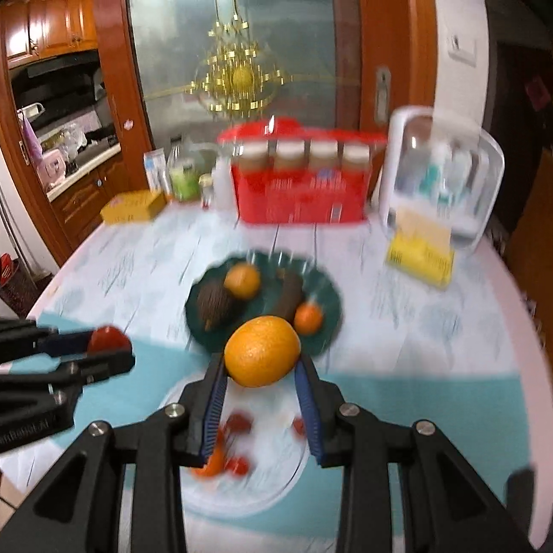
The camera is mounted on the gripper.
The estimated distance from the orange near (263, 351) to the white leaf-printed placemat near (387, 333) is thirty-three centimetres.
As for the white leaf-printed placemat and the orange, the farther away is the white leaf-printed placemat.
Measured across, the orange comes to four centimetres.
